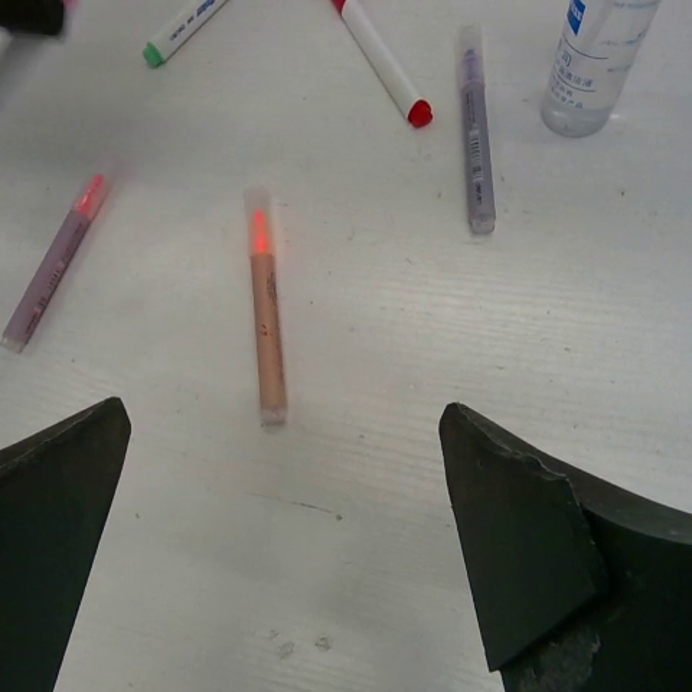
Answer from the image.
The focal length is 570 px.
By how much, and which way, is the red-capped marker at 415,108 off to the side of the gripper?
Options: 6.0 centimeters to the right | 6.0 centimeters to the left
6.0 centimeters to the right
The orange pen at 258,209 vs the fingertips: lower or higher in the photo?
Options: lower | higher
higher
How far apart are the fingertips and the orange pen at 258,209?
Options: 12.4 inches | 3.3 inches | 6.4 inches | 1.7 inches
6.4 inches
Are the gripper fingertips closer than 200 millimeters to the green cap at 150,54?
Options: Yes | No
No
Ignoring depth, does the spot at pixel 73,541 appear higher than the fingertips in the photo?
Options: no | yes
no
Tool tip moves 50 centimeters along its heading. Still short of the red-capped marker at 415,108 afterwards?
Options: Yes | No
No
